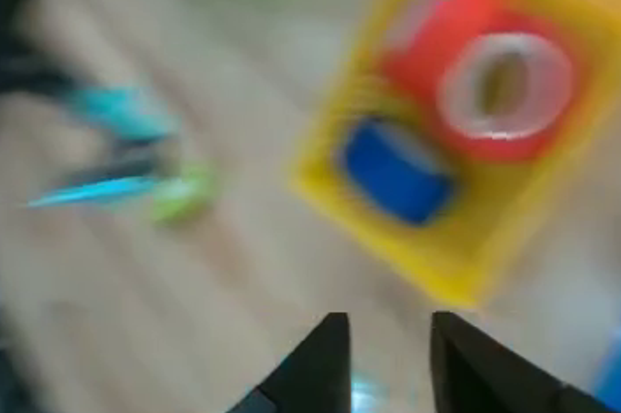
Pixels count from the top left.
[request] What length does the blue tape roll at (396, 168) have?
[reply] Probably 56 mm.
